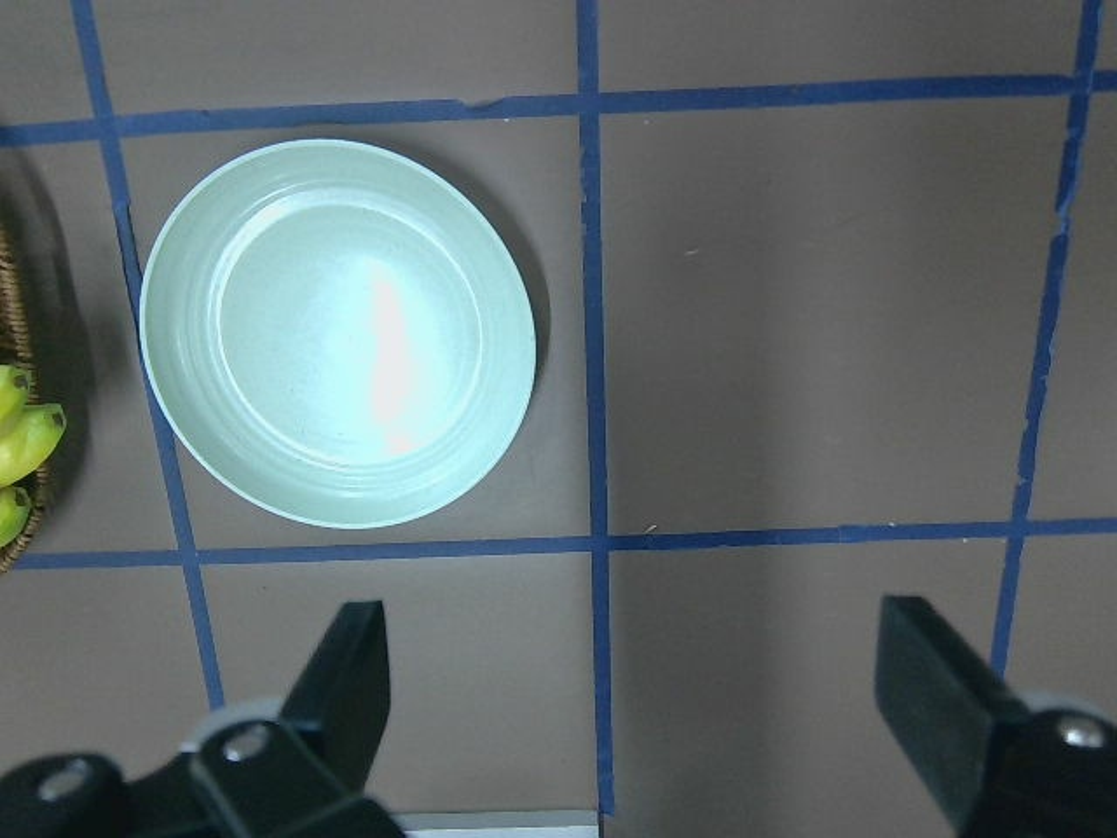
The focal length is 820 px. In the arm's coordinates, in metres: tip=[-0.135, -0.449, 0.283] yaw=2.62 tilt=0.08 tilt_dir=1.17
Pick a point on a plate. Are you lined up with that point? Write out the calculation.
Plate: pixel (339, 332)
Going straight down, the gripper lands at: (600, 335)
Offset right in the image ≈ -0.136 m
Offset up in the image ≈ 0.005 m
Image right, in the arm's axes = (cos(yaw), sin(yaw)) = (cos(2.62), sin(2.62)) = (-0.867, 0.498)
Image up, in the arm's axes = (-sin(yaw), cos(yaw)) = (-0.498, -0.867)
Move = offset right × image right + offset up × image up = -0.136 × (-0.867, 0.498) + 0.005 × (-0.498, -0.867) = (0.115, -0.072) m
Goal = tip + move = (-0.135, -0.449) + (0.115, -0.072) = (-0.020, -0.521) m
Distance to move = √(0.115² + (-0.072)²) = 0.136 m
Lined up (within 0.02 m)? 0.136 ≥ 0.02, so no
